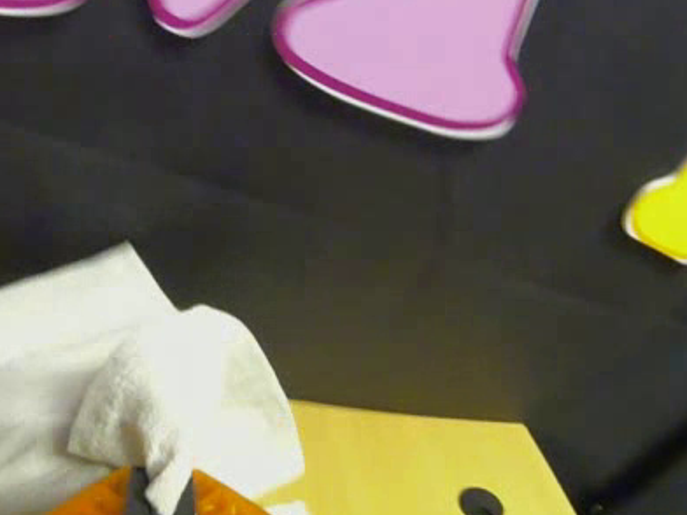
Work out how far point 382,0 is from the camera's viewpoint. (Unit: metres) 0.238
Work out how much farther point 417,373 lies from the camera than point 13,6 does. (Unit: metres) 0.264
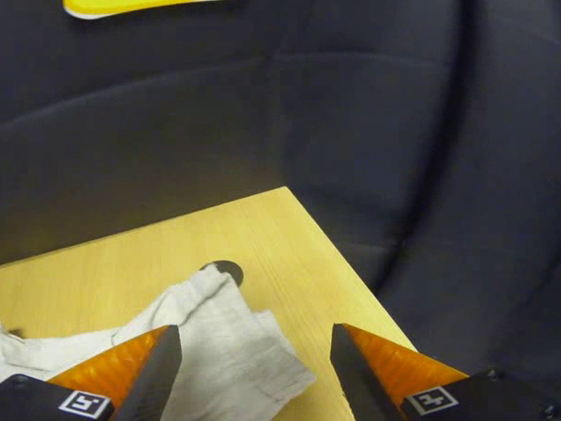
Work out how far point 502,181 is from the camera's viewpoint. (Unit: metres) 0.269
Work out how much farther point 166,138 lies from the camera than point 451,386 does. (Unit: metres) 0.214
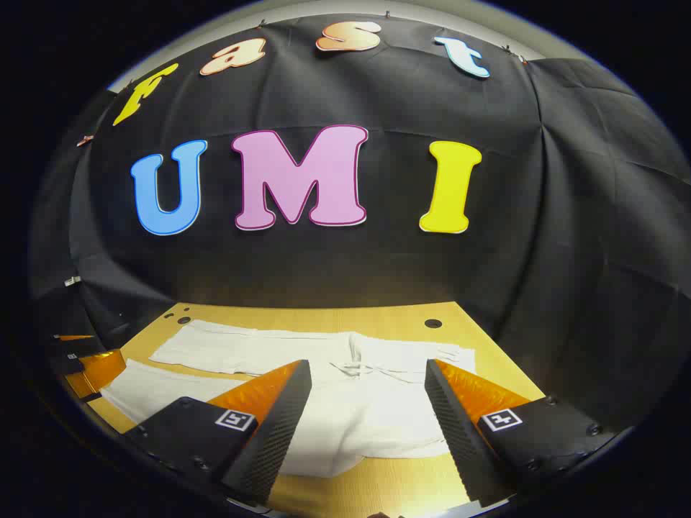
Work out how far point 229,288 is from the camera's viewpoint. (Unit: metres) 0.645
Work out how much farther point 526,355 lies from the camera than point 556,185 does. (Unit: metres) 0.090
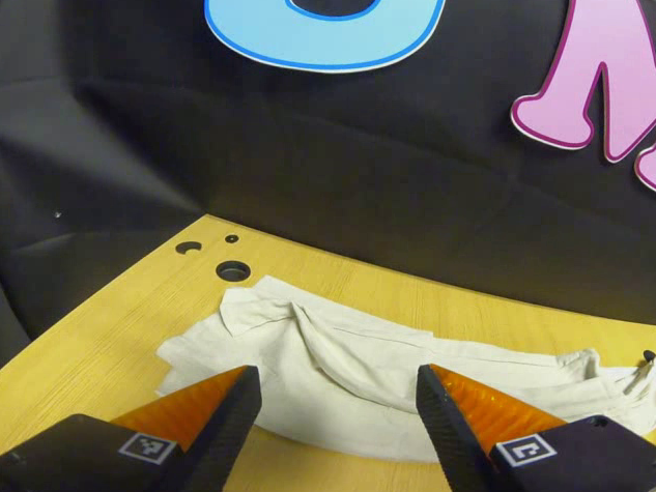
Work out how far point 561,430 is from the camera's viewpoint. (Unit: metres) 0.067
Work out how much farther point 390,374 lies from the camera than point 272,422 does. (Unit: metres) 0.069
